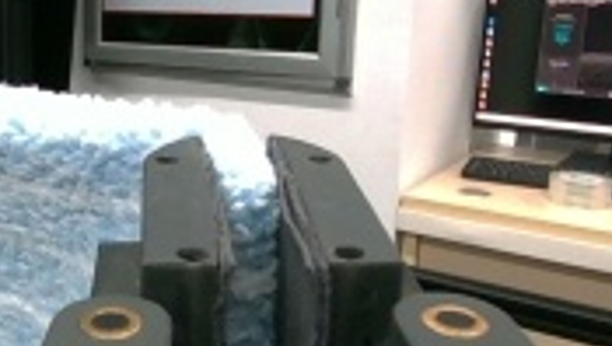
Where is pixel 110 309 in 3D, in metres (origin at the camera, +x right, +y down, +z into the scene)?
(-0.018, 0.013, 0.068)

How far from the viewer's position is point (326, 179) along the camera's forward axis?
98mm

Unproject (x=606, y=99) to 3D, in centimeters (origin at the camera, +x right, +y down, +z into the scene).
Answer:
(57.7, -14.7, 161.7)

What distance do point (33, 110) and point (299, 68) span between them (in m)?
1.279

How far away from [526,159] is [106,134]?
64.41 inches

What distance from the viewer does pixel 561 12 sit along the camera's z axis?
1626mm

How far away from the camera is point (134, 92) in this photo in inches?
62.74

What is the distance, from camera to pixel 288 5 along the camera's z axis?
4.565 feet

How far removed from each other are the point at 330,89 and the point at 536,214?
1.322ft

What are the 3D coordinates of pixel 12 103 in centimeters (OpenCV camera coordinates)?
(-5.8, -1.4, 14.2)

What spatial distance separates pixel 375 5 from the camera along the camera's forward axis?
1351 mm

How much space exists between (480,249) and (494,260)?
27mm

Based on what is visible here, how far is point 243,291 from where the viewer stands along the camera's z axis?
97mm

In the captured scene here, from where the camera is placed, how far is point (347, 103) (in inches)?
55.21

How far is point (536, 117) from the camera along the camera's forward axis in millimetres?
1682

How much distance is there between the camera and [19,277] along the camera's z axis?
5.10 inches
